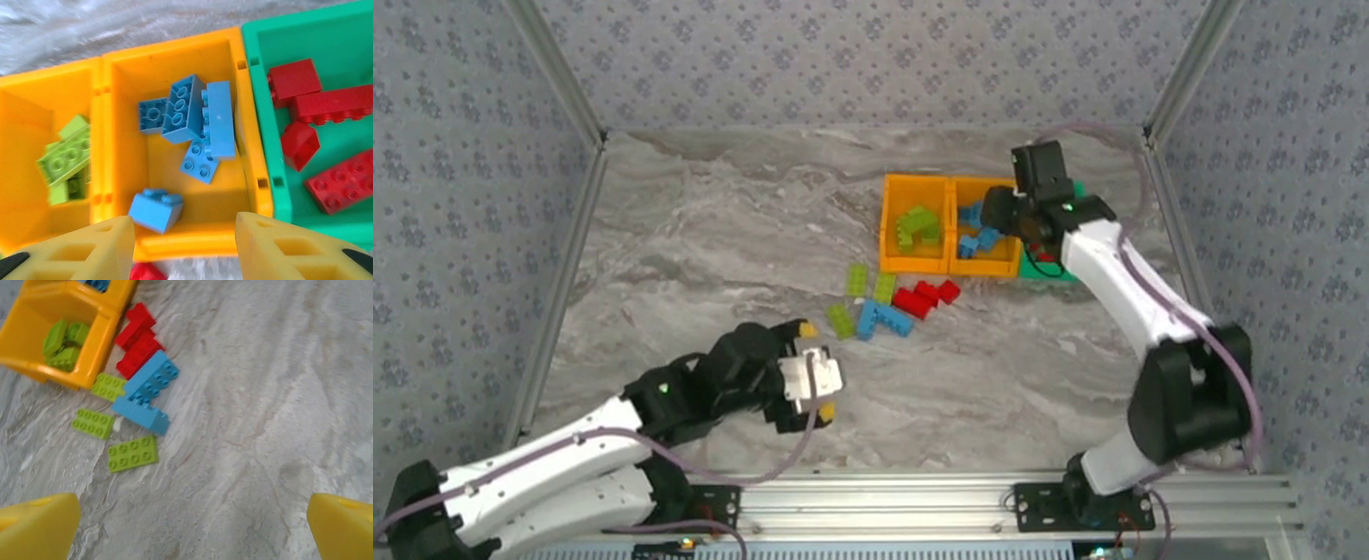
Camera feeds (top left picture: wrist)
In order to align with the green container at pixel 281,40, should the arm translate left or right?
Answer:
Confirmed: right.
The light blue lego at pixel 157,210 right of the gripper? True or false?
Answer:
False.
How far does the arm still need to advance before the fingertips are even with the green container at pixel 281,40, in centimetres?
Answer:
Roughly 14 centimetres.
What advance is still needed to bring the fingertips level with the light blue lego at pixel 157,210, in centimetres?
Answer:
Something like 7 centimetres.
